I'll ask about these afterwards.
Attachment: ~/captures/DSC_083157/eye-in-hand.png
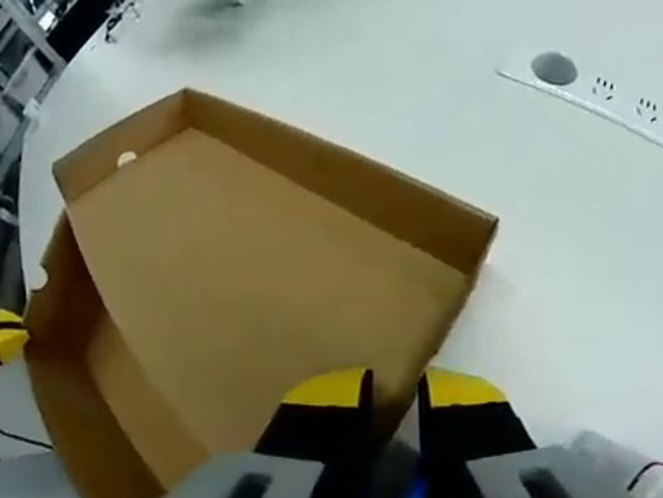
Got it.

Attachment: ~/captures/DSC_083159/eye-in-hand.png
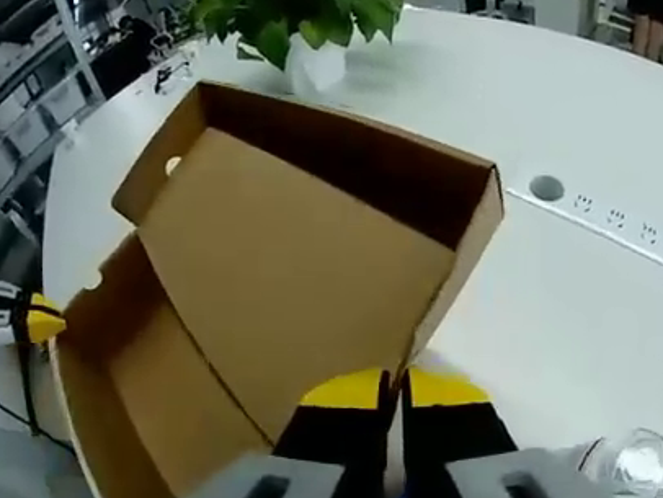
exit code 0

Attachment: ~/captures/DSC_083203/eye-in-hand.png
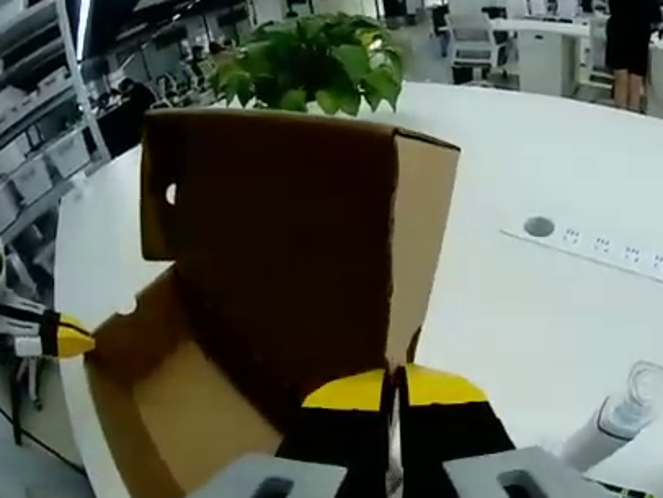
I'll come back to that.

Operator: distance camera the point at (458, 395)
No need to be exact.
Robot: Roughly 0.09 m from the viewpoint.
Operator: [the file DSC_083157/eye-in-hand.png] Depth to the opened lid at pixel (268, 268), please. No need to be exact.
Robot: It's roughly 0.19 m from the lens.
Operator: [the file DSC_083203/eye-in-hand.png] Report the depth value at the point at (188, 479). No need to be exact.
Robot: Approximately 0.25 m.
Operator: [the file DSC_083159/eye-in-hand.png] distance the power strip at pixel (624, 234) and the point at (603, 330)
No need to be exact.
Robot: They're about 0.12 m apart.
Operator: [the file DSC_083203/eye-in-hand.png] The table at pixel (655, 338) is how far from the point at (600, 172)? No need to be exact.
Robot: It comes to 0.33 m.
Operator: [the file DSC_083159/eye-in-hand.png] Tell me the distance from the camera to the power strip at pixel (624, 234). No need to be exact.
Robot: Estimated at 0.25 m.
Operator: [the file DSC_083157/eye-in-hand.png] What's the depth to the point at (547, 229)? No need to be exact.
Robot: That's 0.18 m.
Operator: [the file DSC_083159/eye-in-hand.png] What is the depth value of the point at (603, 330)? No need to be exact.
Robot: Around 0.21 m.
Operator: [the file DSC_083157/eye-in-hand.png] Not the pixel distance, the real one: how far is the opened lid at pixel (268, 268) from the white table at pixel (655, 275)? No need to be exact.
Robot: It's about 0.24 m.
